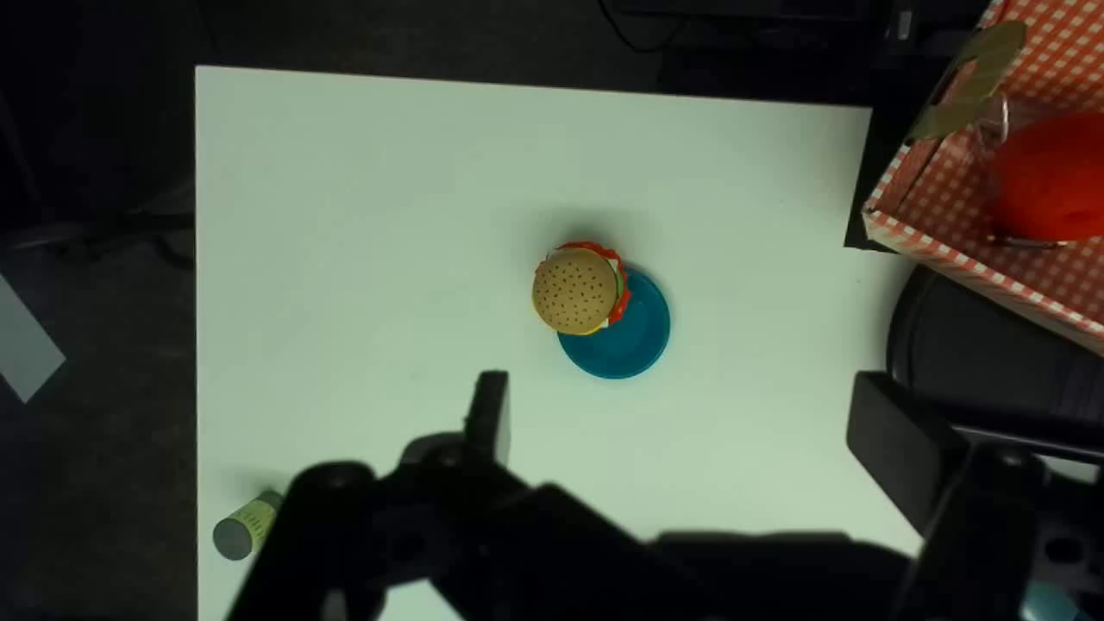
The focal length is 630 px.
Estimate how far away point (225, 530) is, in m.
0.617
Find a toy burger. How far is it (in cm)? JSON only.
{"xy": [580, 283], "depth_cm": 48.1}
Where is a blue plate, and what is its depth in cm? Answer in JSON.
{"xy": [615, 352], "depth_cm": 55.2}
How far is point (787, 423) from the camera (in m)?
0.535
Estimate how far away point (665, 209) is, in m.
0.528
